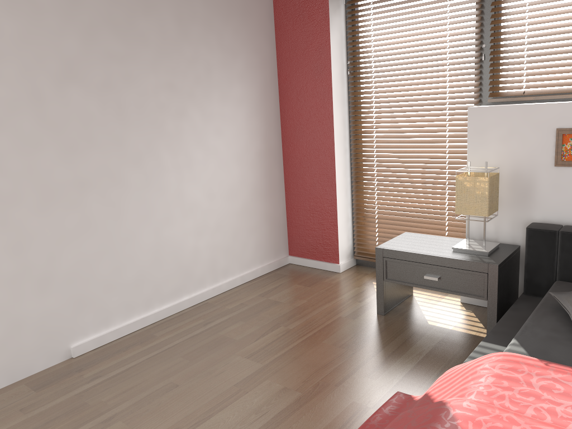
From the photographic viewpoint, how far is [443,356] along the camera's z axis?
8.12ft

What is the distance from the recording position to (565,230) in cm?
251

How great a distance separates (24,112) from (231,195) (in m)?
1.48

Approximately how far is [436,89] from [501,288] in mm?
1424

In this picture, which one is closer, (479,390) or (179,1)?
(479,390)

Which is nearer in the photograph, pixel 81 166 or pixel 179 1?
pixel 81 166

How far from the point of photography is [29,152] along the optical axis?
2.45 metres

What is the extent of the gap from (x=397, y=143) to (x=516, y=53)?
3.00ft

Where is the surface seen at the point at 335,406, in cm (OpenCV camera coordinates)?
(21, 82, 212)

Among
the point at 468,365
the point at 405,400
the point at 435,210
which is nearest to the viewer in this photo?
the point at 468,365

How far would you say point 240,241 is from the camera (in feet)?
12.0

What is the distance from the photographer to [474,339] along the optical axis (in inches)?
104

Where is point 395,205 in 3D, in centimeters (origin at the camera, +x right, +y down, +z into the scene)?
(80, -7, 360)

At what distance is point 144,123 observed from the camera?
294cm

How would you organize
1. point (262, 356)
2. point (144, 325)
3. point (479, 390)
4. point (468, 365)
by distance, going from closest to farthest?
point (479, 390) → point (468, 365) → point (262, 356) → point (144, 325)

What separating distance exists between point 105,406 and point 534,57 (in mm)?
2960

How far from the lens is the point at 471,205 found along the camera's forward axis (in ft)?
8.74

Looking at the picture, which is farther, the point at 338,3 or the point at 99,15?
the point at 338,3

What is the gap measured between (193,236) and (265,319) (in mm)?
752

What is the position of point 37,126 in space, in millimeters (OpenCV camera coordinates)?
(-1237, -437, 2461)

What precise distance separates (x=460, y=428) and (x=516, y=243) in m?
1.74

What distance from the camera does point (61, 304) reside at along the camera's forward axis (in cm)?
264

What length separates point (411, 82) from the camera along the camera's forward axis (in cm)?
335
